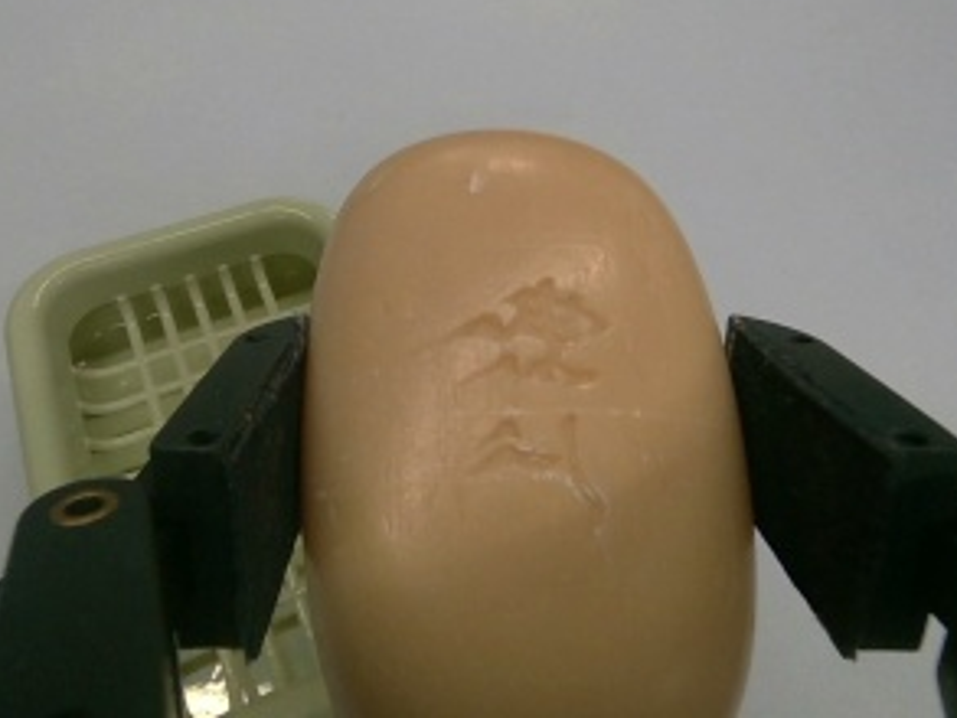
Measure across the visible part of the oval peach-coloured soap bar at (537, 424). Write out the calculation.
True size ~ 5.1 cm
Edges: (308, 424), (736, 424)
Size in pixels = 736 - 308 = 428 px
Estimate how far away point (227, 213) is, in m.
0.185
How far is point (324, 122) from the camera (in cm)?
24.8
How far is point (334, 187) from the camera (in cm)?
23.4
